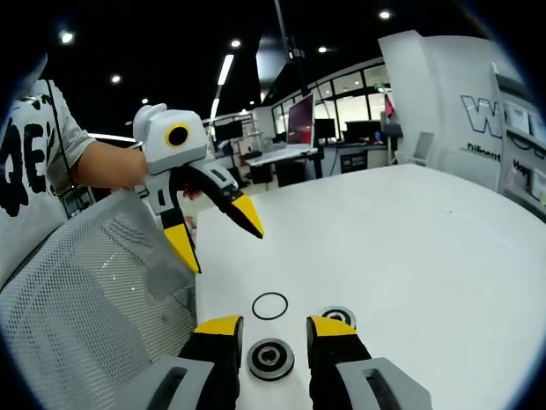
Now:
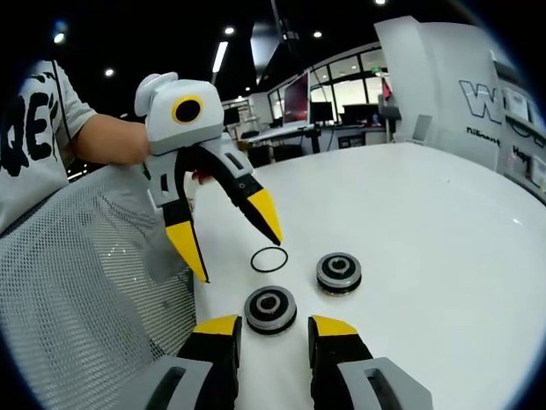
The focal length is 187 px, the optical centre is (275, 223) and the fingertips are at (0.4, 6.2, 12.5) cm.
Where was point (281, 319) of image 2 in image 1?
[280, 370]
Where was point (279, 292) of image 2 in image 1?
[279, 345]
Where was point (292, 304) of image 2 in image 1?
[290, 355]
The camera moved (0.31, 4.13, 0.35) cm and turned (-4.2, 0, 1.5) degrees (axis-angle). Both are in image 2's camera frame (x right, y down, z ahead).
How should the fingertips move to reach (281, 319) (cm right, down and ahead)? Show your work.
Match in image 1: (280, 370)
Lens distortion: too large to triangulate
Estimated depth ≈ 12.4 cm
Right of the camera ≈ 0.4 cm
Down from the camera ≈ 7.1 cm
Offset = (right, down, depth) − fingertips = (0.4, 7.1, 12.4) − (0.4, 6.2, 12.5) = (0.0, 0.9, -0.1) cm
Would the fingertips close on that exact spot? yes
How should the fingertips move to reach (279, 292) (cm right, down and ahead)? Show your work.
Match in image 1: (279, 345)
Lens distortion: too large to triangulate
Estimated depth ≈ 14.6 cm
Right of the camera ≈ 0.4 cm
Down from the camera ≈ 5.6 cm
Offset = (right, down, depth) − fingertips = (0.4, 5.6, 14.6) − (0.4, 6.2, 12.5) = (0.0, -0.6, 2.1) cm
Would the fingertips close on that exact spot? no
